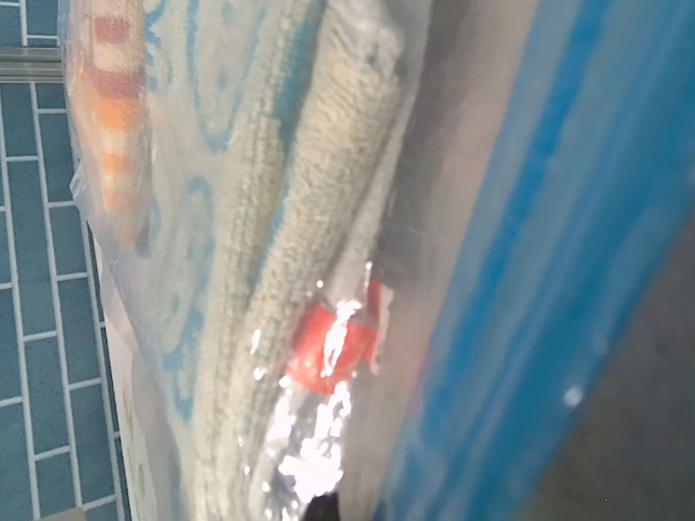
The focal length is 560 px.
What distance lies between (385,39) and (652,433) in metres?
0.063

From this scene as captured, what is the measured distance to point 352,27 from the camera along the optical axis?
8.2 centimetres

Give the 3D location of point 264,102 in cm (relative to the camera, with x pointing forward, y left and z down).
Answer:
(10.0, 1.5, -2.7)

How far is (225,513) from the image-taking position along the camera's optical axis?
0.143 metres

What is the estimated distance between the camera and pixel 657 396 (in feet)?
0.249

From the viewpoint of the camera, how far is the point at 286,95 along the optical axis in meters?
0.097

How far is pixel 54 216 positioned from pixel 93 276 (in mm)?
87

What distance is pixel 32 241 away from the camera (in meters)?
0.704

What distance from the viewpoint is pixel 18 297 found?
683mm

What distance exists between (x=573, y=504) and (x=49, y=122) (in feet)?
2.666

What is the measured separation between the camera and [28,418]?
660 millimetres

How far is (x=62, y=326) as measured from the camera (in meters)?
0.696

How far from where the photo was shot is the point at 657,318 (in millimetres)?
74

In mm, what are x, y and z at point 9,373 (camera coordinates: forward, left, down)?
(662, 382, 116)

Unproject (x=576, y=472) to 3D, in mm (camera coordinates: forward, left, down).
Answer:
(90, -35, 30)
